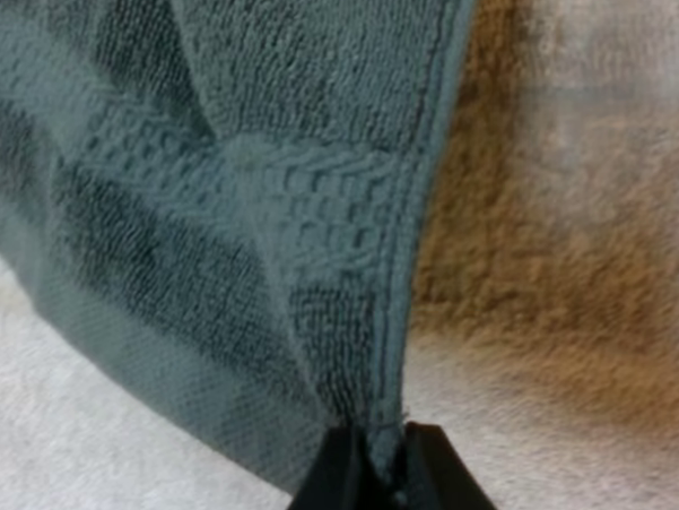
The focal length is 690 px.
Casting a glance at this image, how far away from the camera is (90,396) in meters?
0.242

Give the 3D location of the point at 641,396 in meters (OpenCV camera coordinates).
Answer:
(0.084, 0.039, 0.191)

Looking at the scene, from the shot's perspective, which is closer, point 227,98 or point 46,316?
point 227,98

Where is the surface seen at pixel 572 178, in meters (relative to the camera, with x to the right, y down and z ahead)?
(0.064, -0.021, 0.189)

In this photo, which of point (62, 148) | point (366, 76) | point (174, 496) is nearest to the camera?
point (366, 76)

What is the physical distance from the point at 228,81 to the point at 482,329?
10.2cm

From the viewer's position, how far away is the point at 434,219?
0.658 feet

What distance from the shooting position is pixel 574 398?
196 millimetres

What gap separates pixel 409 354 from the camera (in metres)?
0.208

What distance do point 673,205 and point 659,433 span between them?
6.3cm

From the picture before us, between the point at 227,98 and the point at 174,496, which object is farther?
the point at 174,496

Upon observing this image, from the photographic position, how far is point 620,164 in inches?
7.30

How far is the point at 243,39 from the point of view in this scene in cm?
14.6

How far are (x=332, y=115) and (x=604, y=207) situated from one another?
9.1 cm

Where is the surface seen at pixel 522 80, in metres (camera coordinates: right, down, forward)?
(0.050, -0.047, 0.189)

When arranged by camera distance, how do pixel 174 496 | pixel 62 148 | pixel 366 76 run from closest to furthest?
1. pixel 366 76
2. pixel 62 148
3. pixel 174 496

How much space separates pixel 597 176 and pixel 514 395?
0.066 metres

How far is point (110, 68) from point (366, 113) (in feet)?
0.253

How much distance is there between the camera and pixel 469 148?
19.5 centimetres

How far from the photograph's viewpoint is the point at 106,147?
0.570 feet

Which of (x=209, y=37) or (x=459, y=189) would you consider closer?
(x=209, y=37)

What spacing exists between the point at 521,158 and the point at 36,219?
0.133 metres

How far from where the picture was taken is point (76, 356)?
0.788 ft
